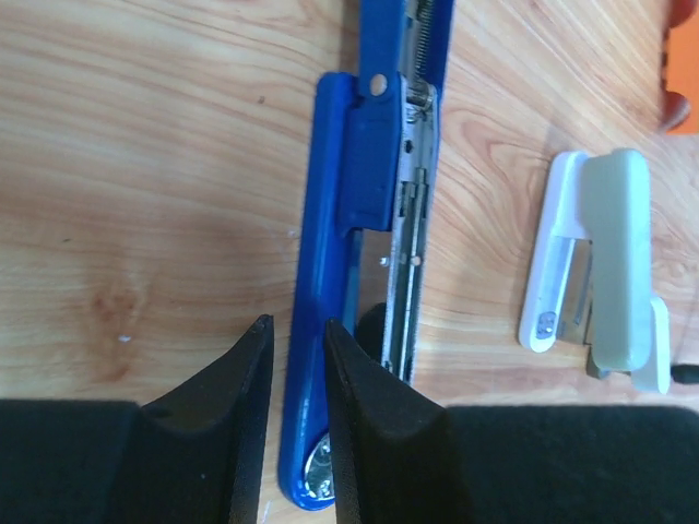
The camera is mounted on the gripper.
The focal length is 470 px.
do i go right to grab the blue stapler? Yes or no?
Yes
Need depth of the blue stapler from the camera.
Roughly 14.1cm
